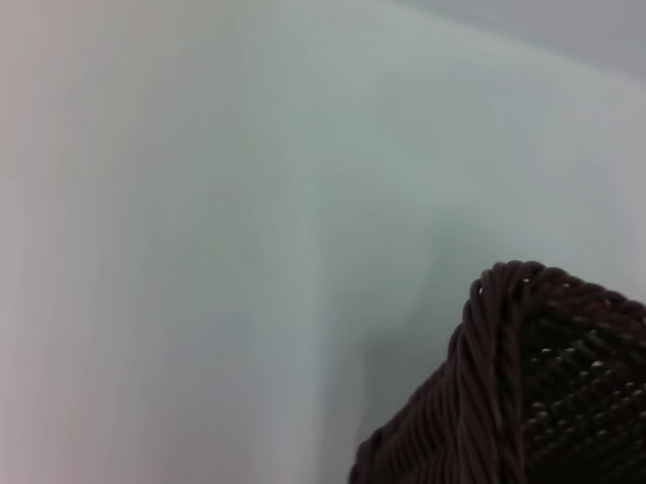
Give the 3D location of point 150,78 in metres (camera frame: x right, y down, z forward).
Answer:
(-0.084, -0.080, 0.336)

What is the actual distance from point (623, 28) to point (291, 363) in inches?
12.48

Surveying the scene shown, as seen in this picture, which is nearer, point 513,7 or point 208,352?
point 208,352

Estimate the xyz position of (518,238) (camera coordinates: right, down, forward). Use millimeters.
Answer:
(108, -2, 388)

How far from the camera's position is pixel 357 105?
38.2cm

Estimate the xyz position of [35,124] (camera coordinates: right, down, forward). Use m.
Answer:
(-0.126, -0.052, 0.303)

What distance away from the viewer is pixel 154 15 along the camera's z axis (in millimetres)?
352

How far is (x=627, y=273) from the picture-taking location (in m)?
0.408

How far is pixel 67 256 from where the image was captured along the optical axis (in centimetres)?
28.6

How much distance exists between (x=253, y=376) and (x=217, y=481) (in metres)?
0.044

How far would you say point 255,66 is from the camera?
364mm

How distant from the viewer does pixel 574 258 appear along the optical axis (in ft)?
1.304

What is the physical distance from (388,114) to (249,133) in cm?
8.7

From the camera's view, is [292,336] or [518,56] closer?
[292,336]

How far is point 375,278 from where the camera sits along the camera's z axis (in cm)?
34.0

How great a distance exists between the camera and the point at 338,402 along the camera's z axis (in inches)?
12.06

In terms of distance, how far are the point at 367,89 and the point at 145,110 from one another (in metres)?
0.128

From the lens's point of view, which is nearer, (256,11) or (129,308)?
(129,308)

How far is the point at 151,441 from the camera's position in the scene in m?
0.269

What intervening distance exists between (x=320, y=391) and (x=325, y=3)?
0.745 ft
